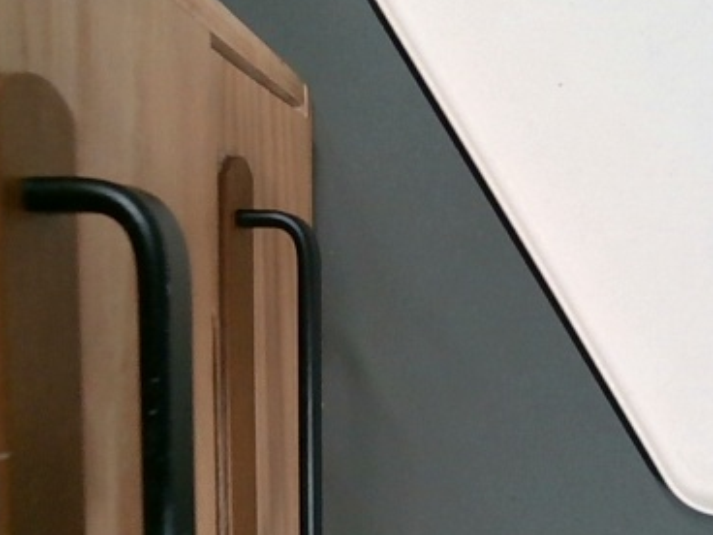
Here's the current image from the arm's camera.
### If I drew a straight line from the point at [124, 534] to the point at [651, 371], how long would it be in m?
0.298

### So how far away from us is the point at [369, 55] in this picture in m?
0.421

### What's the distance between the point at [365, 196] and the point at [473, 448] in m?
0.154

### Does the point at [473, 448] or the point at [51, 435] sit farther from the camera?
point at [473, 448]

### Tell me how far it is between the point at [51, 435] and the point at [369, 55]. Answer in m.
0.310

